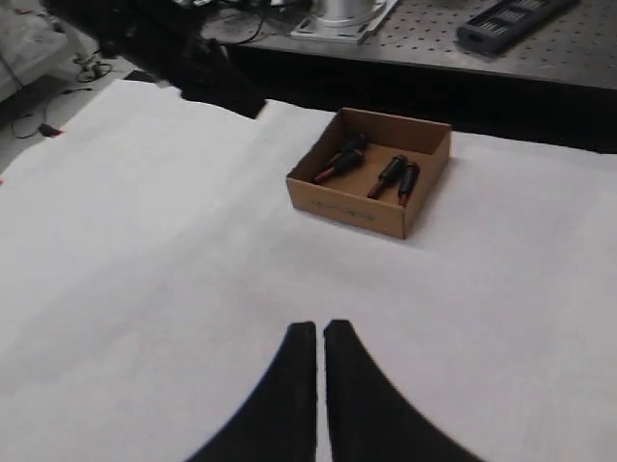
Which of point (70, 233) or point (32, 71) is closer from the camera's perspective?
point (70, 233)

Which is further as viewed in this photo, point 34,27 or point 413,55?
point 34,27

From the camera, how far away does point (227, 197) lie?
62.1 cm

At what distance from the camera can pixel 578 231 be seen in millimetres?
491

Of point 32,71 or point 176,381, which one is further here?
point 32,71

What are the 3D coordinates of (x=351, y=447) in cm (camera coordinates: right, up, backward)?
(0.5, -3.5, -7.0)

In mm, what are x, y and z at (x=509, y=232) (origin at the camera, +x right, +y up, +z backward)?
(206, -23, -507)

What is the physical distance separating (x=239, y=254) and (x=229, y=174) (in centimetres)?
14.3

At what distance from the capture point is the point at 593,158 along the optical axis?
1.808 feet

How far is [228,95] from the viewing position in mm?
398

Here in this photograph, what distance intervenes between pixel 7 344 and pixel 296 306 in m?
0.33

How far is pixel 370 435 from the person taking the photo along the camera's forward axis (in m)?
0.07

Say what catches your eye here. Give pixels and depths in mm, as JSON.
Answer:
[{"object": "box", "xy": [347, 206], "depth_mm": 528}]

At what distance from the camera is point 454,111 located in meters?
0.66

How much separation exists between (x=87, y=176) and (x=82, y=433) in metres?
0.39

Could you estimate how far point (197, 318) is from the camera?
50.6 cm

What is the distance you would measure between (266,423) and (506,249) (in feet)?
1.53

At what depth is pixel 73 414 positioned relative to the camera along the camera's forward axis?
45.8 centimetres
